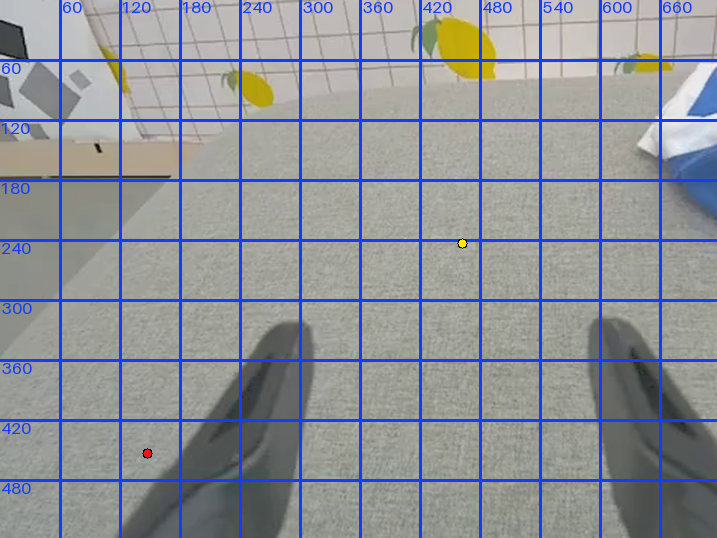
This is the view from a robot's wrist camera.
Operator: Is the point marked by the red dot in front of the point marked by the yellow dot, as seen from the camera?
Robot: Yes
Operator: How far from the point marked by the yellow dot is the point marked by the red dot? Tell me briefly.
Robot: Around 16 cm.
